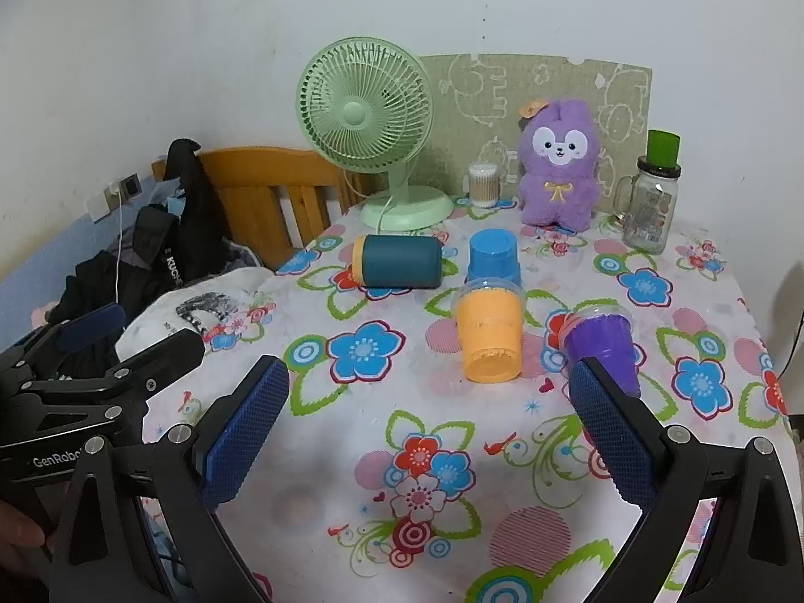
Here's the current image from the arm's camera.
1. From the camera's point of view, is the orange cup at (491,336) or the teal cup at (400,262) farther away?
teal cup
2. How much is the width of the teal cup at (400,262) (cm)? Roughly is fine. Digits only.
7
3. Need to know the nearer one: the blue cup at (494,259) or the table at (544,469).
table
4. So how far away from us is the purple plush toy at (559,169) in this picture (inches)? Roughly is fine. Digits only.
20
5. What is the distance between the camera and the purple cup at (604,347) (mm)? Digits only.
260
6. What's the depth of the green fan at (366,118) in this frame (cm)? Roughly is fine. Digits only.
46
